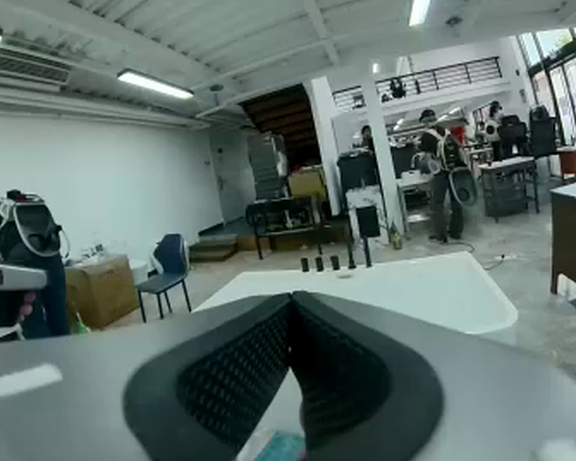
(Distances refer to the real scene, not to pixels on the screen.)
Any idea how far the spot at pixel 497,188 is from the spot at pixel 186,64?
5689 millimeters
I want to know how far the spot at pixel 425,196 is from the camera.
4814 millimeters
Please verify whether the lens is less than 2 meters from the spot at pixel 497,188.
no
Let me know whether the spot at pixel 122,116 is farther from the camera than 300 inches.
no
